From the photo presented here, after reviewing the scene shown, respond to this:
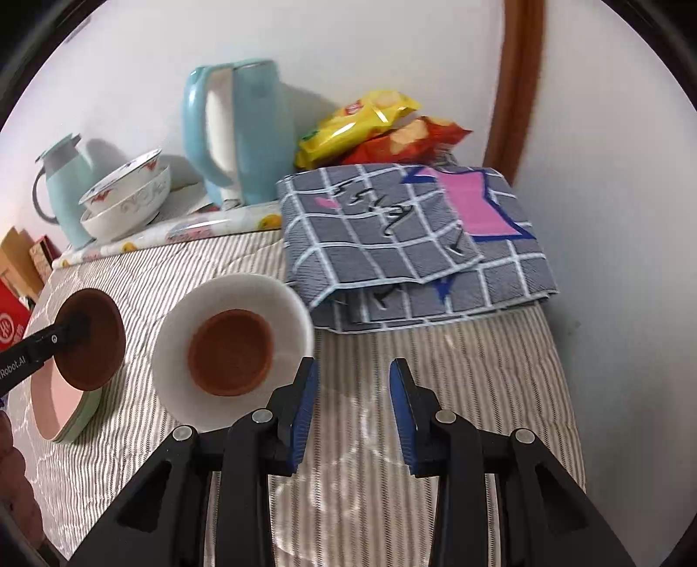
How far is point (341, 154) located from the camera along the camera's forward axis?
33.5cm

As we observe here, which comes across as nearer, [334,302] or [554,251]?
[334,302]

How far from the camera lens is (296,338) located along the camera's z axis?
177 mm

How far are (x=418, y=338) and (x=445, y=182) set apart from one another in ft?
0.538

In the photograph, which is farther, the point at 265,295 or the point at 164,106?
the point at 164,106

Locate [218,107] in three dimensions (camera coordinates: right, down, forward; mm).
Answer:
(-154, -217, 220)

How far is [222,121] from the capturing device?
0.234 metres

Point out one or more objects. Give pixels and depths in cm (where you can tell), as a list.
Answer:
- pale green plate (89, 412)
- orange-brown bowl (230, 351): 18.4 cm
- snack bags (370, 127): 29.6 cm

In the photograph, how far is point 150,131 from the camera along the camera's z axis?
1.059 ft

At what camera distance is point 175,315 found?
0.570ft

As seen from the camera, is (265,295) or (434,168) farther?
(434,168)

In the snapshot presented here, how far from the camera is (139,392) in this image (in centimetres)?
18.9

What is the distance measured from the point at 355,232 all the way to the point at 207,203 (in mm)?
290

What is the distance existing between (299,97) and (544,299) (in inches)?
17.62

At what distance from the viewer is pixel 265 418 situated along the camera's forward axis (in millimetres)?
70

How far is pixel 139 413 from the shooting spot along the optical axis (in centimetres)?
17.6

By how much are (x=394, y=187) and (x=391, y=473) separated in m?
0.256

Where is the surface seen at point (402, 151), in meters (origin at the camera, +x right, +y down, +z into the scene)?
(0.052, -0.157, 0.254)
